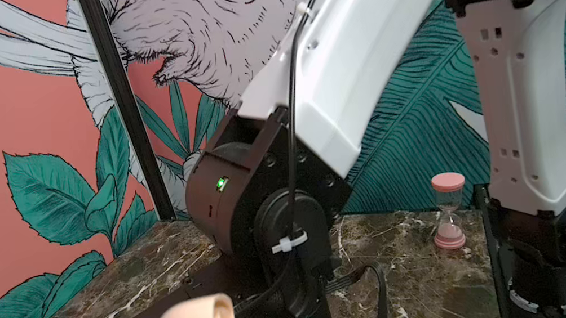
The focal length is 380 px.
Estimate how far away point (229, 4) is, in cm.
72.4
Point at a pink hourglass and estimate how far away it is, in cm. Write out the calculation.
Position in the image: (449, 182)
Opposite edges: (448, 172), (448, 249)
Apparent span = 249 − 172 = 77 px
True span ≈ 11.0 cm
Depth = focal length × true span ÷ apparent span = 380 × 11.0 ÷ 77 = 54.3 cm
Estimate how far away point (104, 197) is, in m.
0.849
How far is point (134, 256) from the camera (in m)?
0.807
